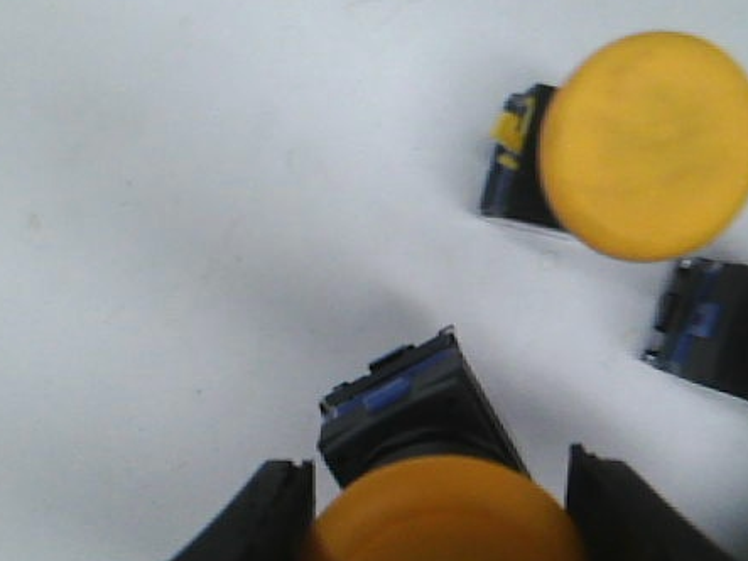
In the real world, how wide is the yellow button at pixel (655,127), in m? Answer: 0.04
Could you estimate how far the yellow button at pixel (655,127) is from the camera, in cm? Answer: 13
